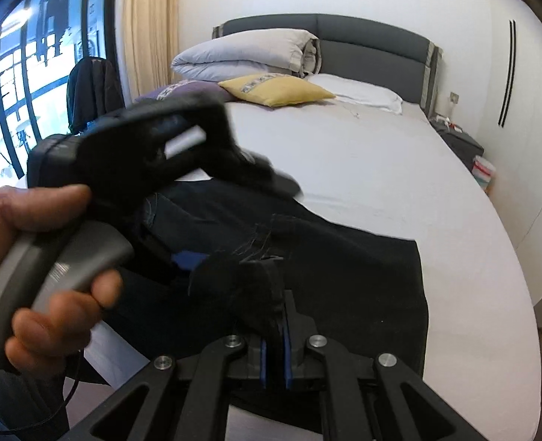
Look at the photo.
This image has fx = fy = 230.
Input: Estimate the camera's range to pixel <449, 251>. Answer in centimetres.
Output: 29.1 centimetres
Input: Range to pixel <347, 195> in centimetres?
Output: 39.8 centimetres
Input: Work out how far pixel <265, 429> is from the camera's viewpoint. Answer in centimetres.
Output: 12.6 centimetres
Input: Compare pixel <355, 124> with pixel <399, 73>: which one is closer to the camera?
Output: pixel <355, 124>
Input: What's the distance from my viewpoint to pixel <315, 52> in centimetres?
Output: 150.1 centimetres
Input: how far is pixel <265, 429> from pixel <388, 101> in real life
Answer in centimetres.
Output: 173.2 centimetres
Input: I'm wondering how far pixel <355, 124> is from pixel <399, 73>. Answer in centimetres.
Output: 135.8 centimetres
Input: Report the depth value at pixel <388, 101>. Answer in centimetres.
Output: 128.4 centimetres
